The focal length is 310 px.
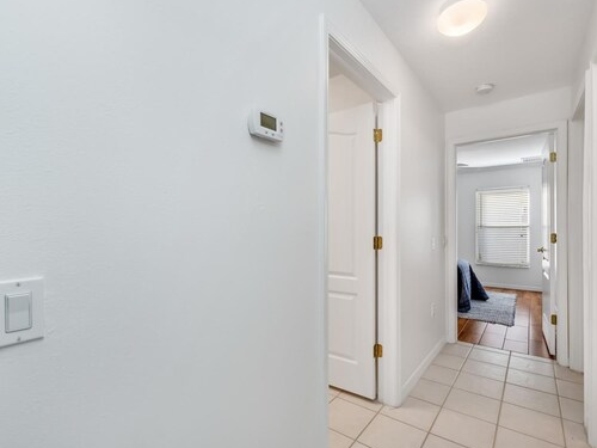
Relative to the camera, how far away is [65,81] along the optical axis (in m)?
0.65

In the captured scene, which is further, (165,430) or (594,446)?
(594,446)

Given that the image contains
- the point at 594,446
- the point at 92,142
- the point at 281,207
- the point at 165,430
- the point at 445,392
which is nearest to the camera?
the point at 92,142

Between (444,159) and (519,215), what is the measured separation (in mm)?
3704

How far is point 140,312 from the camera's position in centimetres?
76

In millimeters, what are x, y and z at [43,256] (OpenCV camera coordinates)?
(-503, 65, 616)

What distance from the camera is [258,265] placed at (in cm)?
108

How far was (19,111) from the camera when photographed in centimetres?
59

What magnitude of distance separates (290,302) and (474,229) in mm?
6212

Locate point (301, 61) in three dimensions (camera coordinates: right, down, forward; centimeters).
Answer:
(1, -67, 127)

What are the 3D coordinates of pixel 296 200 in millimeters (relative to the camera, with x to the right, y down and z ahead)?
(-6, -96, 1249)

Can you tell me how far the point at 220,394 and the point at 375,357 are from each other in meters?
1.51

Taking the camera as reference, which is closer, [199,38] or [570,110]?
[199,38]

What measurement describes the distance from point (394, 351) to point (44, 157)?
2132 mm

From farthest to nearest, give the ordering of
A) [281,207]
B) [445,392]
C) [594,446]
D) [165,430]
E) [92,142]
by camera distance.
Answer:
[445,392] → [594,446] → [281,207] → [165,430] → [92,142]

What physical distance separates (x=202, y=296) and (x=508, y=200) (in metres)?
6.65

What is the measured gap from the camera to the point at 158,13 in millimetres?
808

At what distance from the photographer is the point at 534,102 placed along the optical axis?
2762 millimetres

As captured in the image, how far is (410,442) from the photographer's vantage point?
1.73m

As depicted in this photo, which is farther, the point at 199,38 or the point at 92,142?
the point at 199,38

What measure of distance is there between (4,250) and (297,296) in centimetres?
90

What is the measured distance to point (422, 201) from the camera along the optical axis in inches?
103

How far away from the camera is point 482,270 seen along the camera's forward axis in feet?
20.1
